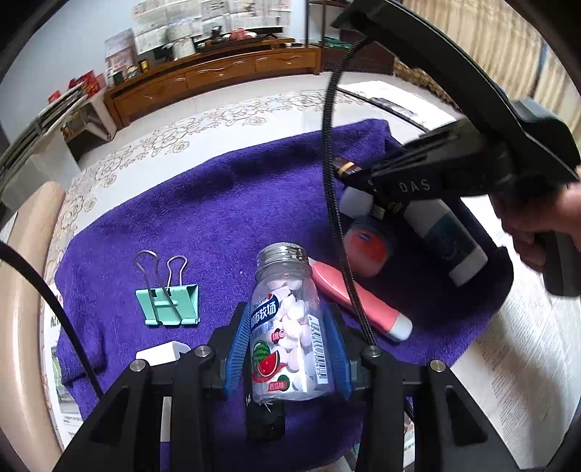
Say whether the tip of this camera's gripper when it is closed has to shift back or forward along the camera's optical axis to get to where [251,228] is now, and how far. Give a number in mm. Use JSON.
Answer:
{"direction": "forward", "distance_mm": 41}

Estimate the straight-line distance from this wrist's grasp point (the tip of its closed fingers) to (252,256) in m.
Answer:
0.05

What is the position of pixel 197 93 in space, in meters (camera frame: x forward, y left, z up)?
(1.366, 0.725, 1.296)

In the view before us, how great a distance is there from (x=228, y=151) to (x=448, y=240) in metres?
0.24

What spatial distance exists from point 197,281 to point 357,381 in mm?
124

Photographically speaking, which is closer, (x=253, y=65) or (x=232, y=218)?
(x=232, y=218)

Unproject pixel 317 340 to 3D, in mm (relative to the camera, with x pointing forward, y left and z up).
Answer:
(95, -14, -40)

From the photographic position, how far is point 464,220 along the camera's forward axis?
0.470 feet

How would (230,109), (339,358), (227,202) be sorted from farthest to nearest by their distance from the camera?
(230,109), (227,202), (339,358)

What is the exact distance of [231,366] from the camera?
0.249 feet

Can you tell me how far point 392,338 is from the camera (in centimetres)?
12.2

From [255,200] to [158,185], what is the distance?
85 millimetres

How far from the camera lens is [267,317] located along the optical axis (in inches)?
3.96

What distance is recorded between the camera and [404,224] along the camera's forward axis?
0.562ft

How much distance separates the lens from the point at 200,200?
0.583 ft

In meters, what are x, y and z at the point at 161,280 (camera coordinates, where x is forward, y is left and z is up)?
(0.150, 0.095, -0.021)

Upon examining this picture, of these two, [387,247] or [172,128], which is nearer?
[387,247]

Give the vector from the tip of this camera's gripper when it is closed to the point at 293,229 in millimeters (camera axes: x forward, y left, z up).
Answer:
(40, -6, 53)

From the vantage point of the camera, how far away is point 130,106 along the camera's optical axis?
3.778 ft

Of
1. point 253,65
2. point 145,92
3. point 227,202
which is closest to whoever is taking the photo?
point 227,202

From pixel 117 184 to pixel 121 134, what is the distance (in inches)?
65.55

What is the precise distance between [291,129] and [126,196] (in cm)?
22.3

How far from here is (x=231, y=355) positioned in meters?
0.08

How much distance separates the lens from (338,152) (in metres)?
0.20

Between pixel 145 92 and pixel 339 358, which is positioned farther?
pixel 145 92

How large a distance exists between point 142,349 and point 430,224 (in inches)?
9.01

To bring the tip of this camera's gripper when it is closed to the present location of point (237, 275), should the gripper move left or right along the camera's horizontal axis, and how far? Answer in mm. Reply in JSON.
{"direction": "left", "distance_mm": 34}
